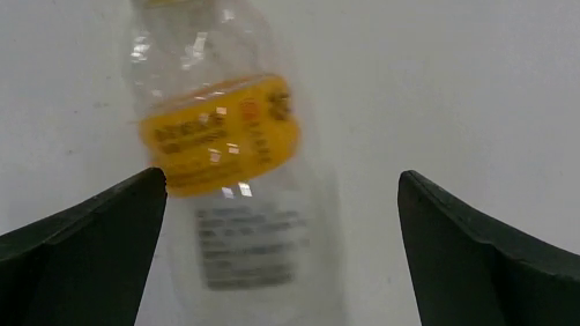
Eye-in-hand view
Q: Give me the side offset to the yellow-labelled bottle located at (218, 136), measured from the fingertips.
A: Left by 0.018 m.
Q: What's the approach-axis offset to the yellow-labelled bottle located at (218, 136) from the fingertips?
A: 0.006 m.
